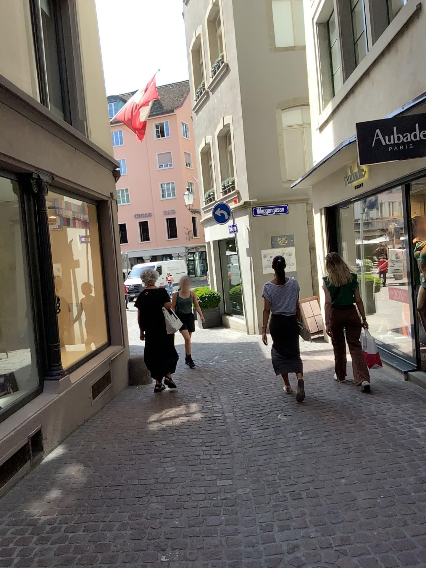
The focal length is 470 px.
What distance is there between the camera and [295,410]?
15.9ft

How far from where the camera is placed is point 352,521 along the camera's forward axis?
8.62 ft

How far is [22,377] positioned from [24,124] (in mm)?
2299

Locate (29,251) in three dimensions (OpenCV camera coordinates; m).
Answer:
(-1.74, -0.30, 4.45)

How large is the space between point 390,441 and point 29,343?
3334 mm

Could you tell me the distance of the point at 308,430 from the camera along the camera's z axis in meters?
4.21

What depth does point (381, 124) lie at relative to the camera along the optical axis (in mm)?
4125

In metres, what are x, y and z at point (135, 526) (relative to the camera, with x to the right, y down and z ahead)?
(-0.46, 1.44, 2.79)

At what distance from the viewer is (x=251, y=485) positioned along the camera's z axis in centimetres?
323

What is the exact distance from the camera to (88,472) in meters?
3.62

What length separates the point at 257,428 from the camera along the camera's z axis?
14.6ft

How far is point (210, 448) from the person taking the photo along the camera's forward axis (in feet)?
13.2

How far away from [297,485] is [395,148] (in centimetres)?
289

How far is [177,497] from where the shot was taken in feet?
10.3

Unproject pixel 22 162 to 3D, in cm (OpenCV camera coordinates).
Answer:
(-160, -100, 393)

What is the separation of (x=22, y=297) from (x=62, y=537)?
7.91 ft
